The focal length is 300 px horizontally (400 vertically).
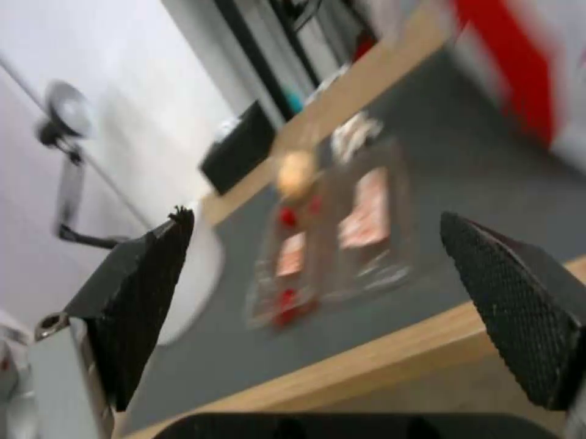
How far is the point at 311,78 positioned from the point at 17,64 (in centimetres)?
113.0

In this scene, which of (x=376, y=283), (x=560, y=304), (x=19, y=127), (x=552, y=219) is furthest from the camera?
(x=19, y=127)

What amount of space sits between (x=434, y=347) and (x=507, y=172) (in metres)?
0.150

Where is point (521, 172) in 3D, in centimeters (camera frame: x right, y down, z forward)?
(20.9, -3.1, 27.2)

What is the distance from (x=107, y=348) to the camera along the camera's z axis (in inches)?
2.84

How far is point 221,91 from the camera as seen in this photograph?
2.967 feet

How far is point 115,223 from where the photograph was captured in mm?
1126

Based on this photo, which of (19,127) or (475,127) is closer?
(475,127)

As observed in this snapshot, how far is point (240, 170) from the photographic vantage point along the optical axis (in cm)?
83.0

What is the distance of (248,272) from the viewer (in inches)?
19.60

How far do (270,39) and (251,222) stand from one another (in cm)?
89.3

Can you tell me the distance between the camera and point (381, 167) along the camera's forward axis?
421 millimetres

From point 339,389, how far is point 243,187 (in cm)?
56.7

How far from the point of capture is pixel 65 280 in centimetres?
130.8

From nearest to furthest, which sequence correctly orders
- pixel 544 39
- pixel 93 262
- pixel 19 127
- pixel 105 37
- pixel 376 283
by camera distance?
pixel 544 39, pixel 376 283, pixel 105 37, pixel 19 127, pixel 93 262

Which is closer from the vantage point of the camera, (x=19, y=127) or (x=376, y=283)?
(x=376, y=283)

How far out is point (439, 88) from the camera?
44.2 cm

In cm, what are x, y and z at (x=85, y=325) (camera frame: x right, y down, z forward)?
(-5.0, 1.9, 7.0)

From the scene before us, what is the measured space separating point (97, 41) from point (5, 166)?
1.939 ft

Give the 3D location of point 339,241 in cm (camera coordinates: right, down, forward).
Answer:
(5.7, 2.3, 38.3)

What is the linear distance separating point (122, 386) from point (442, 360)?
0.242 metres

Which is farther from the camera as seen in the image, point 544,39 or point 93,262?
point 93,262

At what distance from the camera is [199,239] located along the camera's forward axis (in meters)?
0.536
